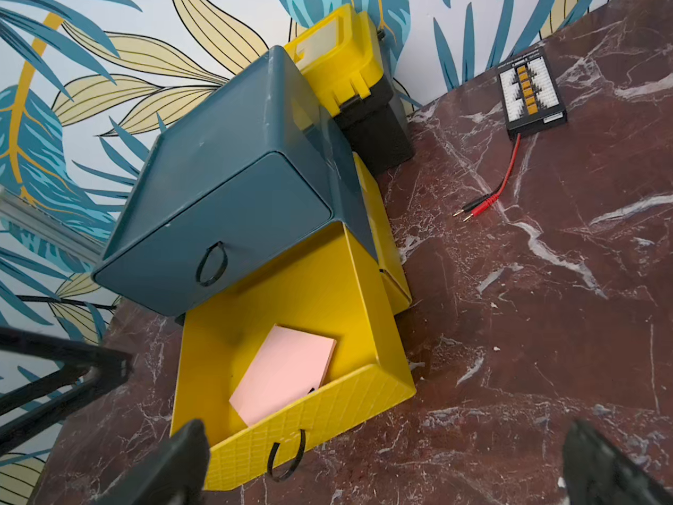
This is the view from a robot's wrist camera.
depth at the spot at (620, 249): 28.9 cm
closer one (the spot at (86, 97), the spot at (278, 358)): The spot at (278, 358)
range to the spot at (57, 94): 64.3 cm
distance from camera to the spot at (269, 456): 27.5 cm
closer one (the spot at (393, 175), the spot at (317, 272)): The spot at (317, 272)
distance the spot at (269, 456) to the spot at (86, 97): 64.4 cm
